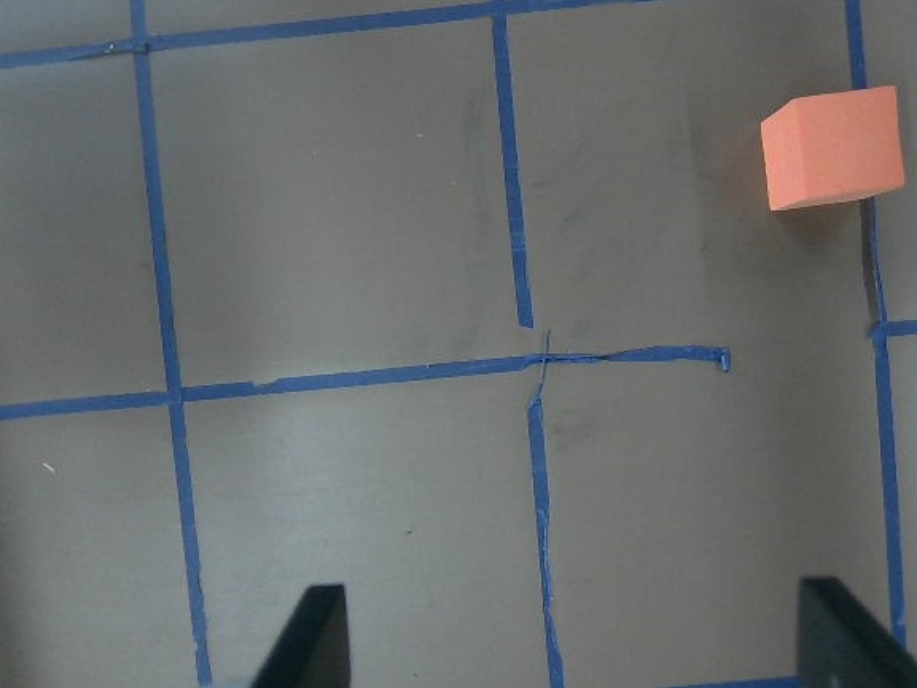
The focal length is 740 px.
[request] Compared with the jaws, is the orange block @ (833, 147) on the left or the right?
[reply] To grasp the orange block @ (833, 147), the jaws have to slide right.
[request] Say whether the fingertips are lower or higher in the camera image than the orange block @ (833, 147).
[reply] The fingertips are lower in the camera image.
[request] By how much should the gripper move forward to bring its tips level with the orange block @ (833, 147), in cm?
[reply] The forward distance from the fingertips along the gripper's axis to the orange block @ (833, 147) is 29.3cm.
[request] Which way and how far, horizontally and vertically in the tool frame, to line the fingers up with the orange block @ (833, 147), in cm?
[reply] In the tool frame, pointing the fingers straight at the orange block @ (833, 147) calls for a shift of 17.5cm to the right and 13.8cm up.
